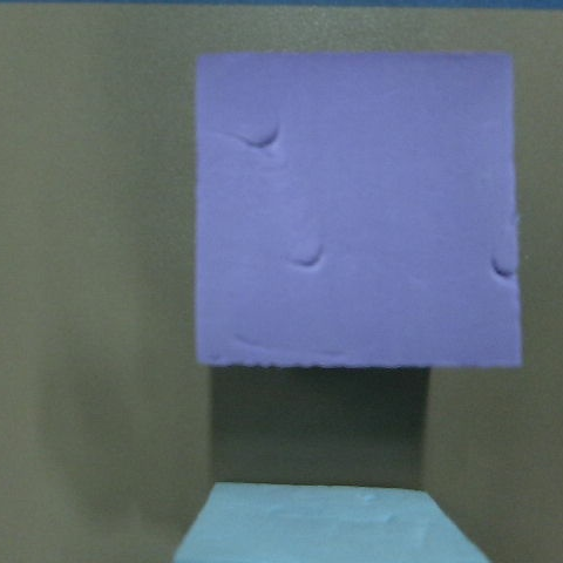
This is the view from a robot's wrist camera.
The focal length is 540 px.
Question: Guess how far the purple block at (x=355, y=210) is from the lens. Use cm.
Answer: 10.2 centimetres

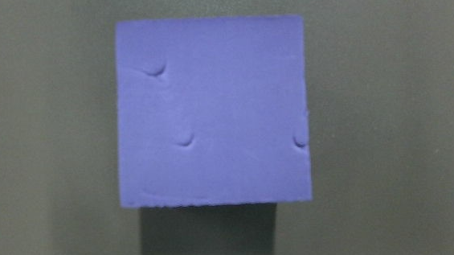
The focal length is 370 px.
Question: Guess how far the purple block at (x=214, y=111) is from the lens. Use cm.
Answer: 11.8 centimetres

